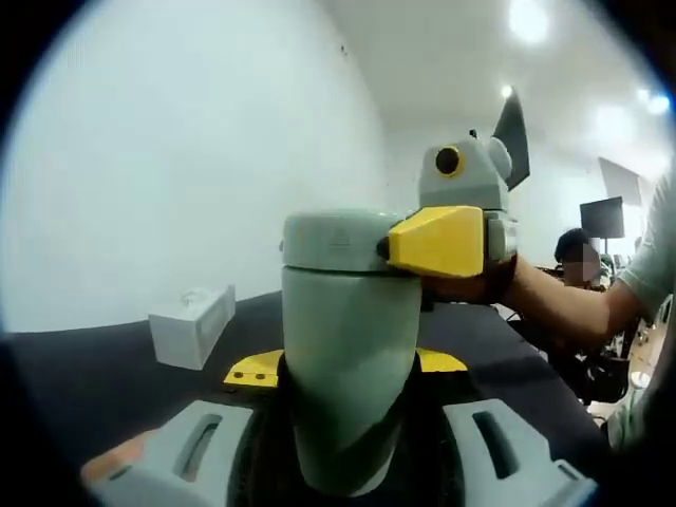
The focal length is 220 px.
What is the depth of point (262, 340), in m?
0.32
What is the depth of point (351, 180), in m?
1.34
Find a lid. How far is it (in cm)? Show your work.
Position in the image: (336, 240)
Edges: (344, 210), (344, 270)
Size in pixels = 270 - 210 = 60 px
Physical size ≈ 1.9 cm
Distance from the camera = focal length · physical size / size in pixels = 220 · 1.9 / 60 = 7.0 cm
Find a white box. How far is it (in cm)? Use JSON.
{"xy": [188, 324], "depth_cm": 19.6}
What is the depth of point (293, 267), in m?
0.08
